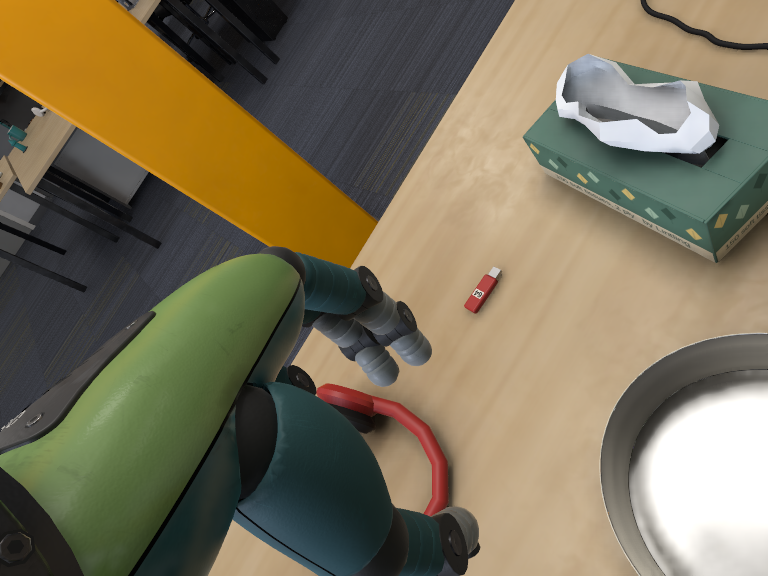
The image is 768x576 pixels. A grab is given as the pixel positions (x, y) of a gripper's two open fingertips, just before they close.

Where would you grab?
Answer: [[473, 284], [497, 297]]

